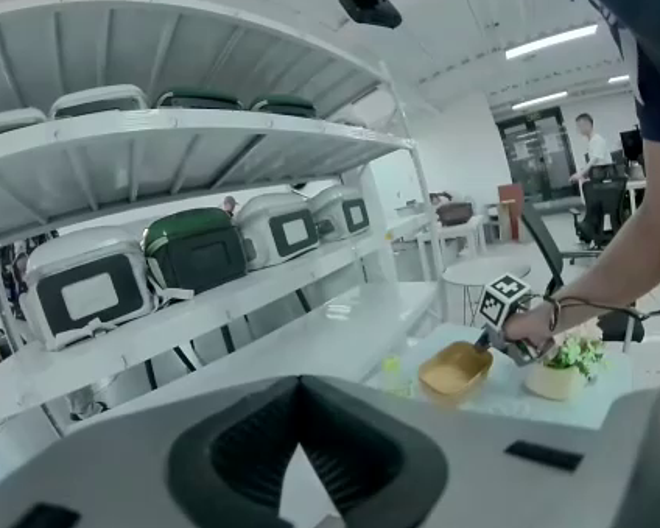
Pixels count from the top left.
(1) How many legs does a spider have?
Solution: A spider has eight legs.
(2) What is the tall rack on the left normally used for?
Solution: storing things
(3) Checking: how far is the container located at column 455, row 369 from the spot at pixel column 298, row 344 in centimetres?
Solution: 66.8 cm
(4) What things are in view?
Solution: There are metal shelves with white and green cases, a tan container, a potted plant, tables, chairs and people.
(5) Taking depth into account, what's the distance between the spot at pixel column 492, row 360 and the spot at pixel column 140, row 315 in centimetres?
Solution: 81.1 cm
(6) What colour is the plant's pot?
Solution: The pot is cream or pale yellow.
